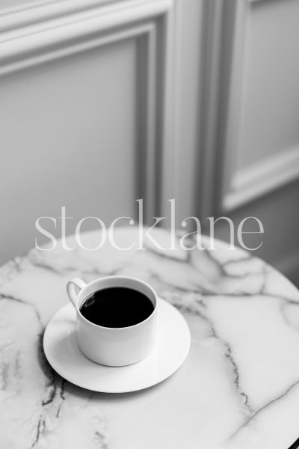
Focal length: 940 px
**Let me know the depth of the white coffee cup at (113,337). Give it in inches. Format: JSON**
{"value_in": 36}

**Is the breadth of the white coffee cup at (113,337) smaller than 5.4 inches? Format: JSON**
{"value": true}

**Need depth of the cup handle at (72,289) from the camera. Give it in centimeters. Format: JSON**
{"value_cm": 98}

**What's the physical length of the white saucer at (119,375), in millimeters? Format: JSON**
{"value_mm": 143}

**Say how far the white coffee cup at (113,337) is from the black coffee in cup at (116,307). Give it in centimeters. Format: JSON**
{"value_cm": 5}

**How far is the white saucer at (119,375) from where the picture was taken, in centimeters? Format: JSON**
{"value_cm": 93}

